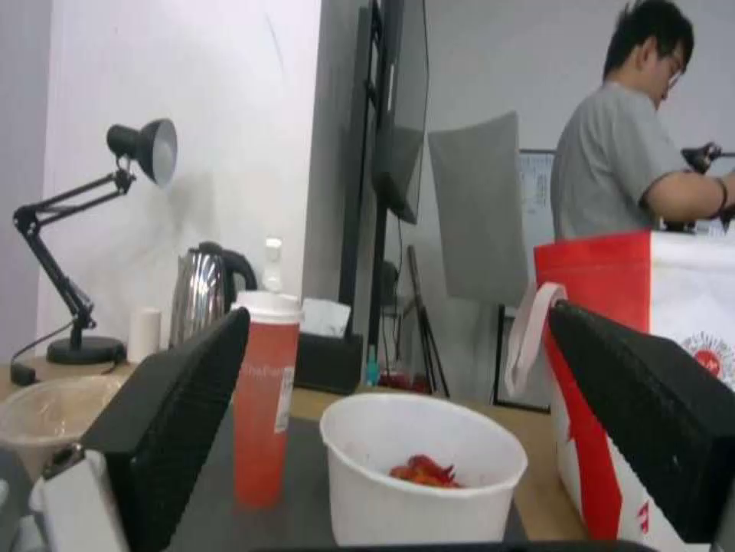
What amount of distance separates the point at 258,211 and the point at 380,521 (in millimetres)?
817

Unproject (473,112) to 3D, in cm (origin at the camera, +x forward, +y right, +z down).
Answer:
(348.7, 99.3, -117.1)

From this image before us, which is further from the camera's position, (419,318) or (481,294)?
(419,318)

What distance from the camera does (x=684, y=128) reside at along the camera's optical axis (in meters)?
2.916

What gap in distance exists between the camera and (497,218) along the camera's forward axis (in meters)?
1.832

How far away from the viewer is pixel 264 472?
1.468 feet

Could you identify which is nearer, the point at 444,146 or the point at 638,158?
the point at 638,158

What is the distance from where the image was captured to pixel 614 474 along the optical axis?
1.267ft

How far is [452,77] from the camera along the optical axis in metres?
3.522

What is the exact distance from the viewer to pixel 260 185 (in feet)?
3.358

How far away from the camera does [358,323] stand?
1.405 metres

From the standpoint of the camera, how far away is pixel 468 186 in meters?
1.869

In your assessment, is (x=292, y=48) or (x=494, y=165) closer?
(x=292, y=48)

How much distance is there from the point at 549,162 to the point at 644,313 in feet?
9.401

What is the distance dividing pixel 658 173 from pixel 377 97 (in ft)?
2.692

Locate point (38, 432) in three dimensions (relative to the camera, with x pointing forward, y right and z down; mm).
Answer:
(457, -408, 143)

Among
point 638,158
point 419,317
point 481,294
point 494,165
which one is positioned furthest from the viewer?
point 419,317

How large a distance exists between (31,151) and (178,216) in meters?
0.493

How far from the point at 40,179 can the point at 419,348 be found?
10.164 ft

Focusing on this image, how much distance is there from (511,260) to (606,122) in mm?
791

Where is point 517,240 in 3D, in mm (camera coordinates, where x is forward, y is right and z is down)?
(1811, 732, -138)

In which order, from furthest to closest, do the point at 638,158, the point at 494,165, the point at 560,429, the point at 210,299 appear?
the point at 494,165
the point at 638,158
the point at 210,299
the point at 560,429

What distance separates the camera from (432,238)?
11.384 feet
